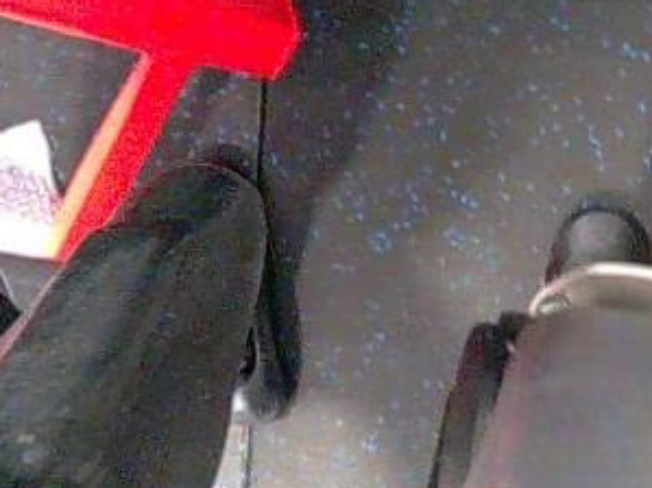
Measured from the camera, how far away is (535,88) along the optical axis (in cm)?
60.9

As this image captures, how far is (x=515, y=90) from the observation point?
61.3 cm

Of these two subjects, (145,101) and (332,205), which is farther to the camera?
(332,205)

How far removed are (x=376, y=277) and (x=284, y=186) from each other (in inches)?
3.85

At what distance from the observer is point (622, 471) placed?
0.140 m

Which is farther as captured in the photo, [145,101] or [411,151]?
[411,151]

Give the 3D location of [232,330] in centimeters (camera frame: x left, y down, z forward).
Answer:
(0.9, 0.8, 8.6)

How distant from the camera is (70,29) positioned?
0.501 metres

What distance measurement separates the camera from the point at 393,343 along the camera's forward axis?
0.654m

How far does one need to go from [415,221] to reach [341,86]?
114 millimetres

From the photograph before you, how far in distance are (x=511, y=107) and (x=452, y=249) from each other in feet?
0.362

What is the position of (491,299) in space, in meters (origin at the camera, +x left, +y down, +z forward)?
(-0.120, 0.040, 0.629)

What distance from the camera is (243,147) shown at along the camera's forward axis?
0.679 metres

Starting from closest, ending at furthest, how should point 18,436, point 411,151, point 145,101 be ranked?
1. point 18,436
2. point 145,101
3. point 411,151

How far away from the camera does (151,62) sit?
21.76 inches

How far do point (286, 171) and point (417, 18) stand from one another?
149mm

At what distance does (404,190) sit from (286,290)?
119 millimetres

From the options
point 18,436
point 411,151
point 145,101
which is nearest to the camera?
point 18,436

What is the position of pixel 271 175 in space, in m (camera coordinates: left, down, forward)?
(0.040, -0.052, 0.672)

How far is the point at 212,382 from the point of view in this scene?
0.079 metres

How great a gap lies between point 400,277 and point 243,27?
0.210 m

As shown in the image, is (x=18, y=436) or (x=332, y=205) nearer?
(x=18, y=436)

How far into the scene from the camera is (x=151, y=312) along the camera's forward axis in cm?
7.1
